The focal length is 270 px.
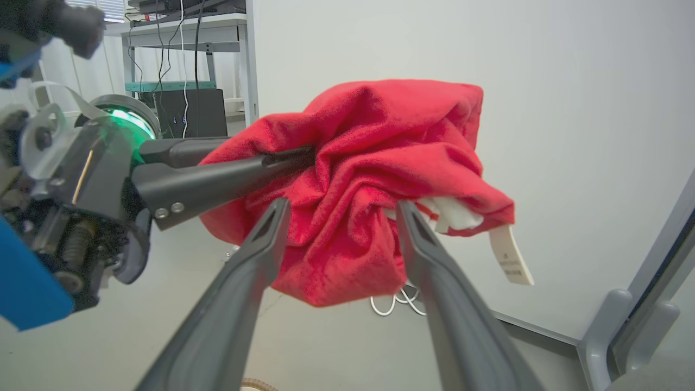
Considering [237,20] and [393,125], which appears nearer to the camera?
[393,125]

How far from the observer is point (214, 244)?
0.984 meters

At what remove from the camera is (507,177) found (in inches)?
21.26

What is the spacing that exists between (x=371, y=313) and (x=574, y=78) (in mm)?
684

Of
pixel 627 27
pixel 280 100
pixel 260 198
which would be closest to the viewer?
pixel 260 198

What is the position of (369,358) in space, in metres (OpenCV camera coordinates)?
(0.056, 0.381, 0.608)

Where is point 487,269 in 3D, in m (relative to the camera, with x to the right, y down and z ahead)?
(0.339, 0.180, 0.626)

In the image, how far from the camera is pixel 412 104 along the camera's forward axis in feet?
0.367

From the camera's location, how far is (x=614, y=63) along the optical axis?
40.5 cm

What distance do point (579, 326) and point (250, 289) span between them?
789 mm

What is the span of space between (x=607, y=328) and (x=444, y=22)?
72.3 cm

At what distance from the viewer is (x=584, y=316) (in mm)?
555

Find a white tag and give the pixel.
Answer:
(507, 260)

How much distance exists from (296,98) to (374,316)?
63.2cm

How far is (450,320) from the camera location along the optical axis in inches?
2.39

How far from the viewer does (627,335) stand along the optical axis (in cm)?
52.1

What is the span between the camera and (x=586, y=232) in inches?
19.84

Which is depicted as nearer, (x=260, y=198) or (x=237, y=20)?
(x=260, y=198)
